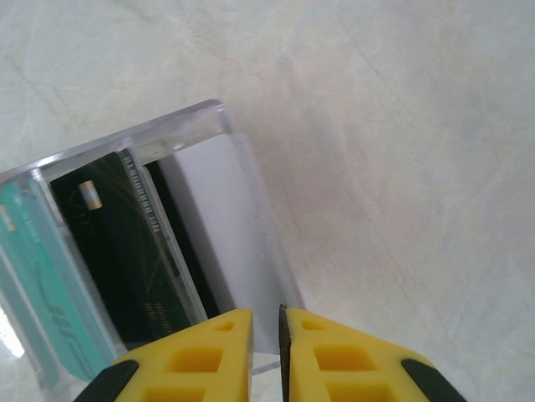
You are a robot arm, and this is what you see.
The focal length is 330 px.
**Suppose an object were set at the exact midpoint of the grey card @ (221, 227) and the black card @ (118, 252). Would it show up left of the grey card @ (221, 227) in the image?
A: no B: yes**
B

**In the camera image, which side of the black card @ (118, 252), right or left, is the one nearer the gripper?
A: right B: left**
A

